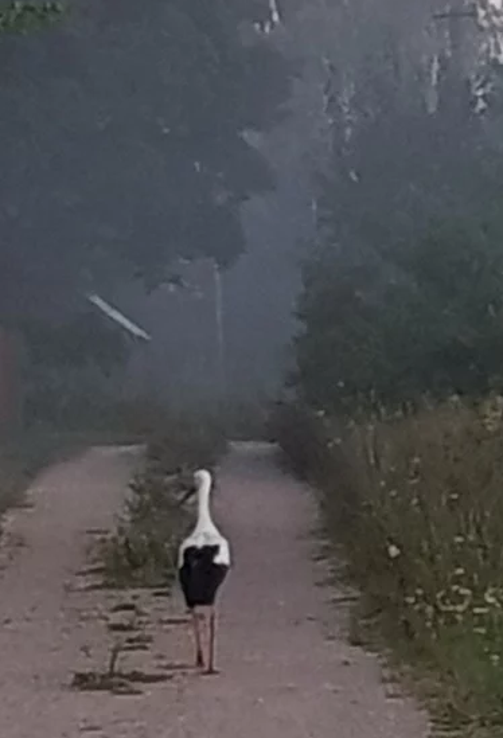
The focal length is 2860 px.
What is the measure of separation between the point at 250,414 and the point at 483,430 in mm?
33879

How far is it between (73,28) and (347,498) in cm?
3752

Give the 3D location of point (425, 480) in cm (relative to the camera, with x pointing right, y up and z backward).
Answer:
(141, -90, -2322)

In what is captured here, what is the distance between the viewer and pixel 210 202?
7576 cm

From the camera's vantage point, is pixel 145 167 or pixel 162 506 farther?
pixel 145 167

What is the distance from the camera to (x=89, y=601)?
2171 cm

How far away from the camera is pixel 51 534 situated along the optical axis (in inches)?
1144

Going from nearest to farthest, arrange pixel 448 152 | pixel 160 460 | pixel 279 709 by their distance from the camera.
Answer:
pixel 279 709
pixel 160 460
pixel 448 152

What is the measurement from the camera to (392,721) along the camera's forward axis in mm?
14230

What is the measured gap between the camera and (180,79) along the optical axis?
71888 mm

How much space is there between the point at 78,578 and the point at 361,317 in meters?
17.6

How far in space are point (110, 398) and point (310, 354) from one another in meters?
19.3

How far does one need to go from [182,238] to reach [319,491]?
4028cm

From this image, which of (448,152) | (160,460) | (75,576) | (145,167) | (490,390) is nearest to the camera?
(75,576)

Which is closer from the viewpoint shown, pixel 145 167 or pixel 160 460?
pixel 160 460

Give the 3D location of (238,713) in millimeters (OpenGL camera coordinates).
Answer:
(-66, -1766, -14762)

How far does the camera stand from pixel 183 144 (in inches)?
2899

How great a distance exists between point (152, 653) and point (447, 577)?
1.94 m

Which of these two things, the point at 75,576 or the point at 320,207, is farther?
the point at 320,207

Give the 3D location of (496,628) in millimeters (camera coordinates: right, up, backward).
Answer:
(1319, -1394, -15474)

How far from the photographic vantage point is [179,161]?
73583mm

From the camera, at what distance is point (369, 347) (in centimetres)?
3868

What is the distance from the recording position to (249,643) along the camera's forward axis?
18564mm
